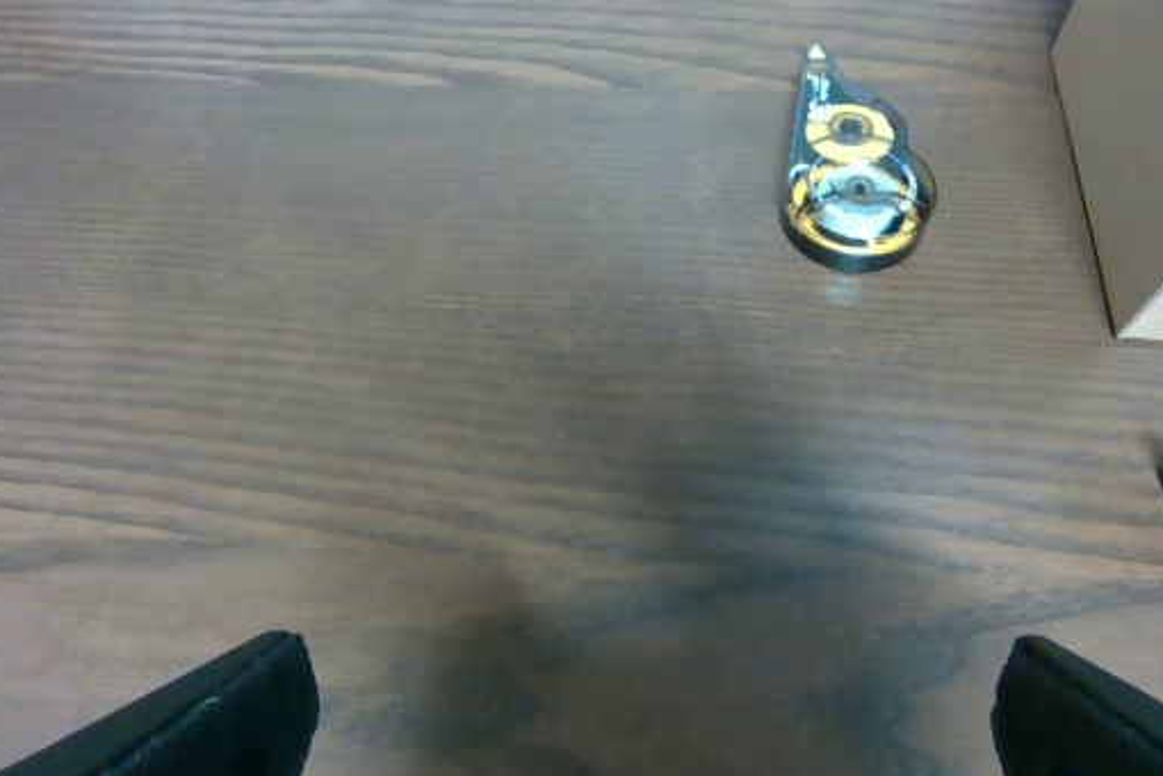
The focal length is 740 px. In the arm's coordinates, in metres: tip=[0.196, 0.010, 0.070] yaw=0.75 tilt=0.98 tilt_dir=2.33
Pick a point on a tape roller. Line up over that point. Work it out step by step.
Tape roller: pixel (858, 197)
Where the gripper would land: (651, 744)
Gap right in the image ≈ 0.063 m
Gap up in the image ≈ 0.153 m
Image right, in the arm's axes = (cos(yaw), sin(yaw)) = (cos(0.75), sin(0.75)) = (0.732, 0.682)
Image up, in the arm's axes = (-sin(yaw), cos(yaw)) = (-0.682, 0.732)
Move = gap right × image right + gap up × image up = 0.063 × (0.732, 0.682) + 0.153 × (-0.682, 0.732) = (-0.058, 0.155) m
Target = tip + move = (0.196, 0.010) + (-0.058, 0.155) = (0.138, 0.165) m
Distance to move = √((-0.058)² + 0.155²) = 0.165 m
Lined up already (within 0.02 m)? 0.165 ≥ 0.02, so no
